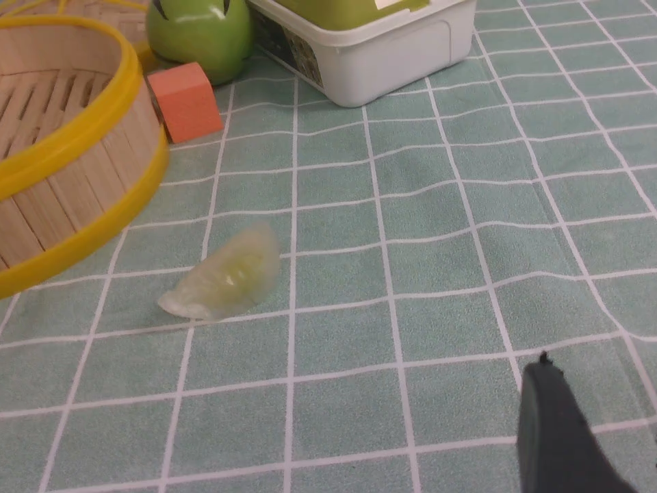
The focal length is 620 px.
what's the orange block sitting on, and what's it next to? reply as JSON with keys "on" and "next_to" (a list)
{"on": "green checked cloth", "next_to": ["round yellow-rimmed basket", "round green object"]}
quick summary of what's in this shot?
A green cloth with a white grid pattern holds a pale dumpling-like item, a round yellow-rimmed basket, an orange block, a round green object and a white and green container, with a dark gripper part at the lower right.
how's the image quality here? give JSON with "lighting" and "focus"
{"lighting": "fairly even, no harsh shadows", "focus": "slightly soft, but objects are recognizable"}
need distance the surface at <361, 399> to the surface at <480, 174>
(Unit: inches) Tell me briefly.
Best guess: 6.4 inches.
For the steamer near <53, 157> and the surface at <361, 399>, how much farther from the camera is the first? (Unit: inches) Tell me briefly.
I'd say 2.4 inches.
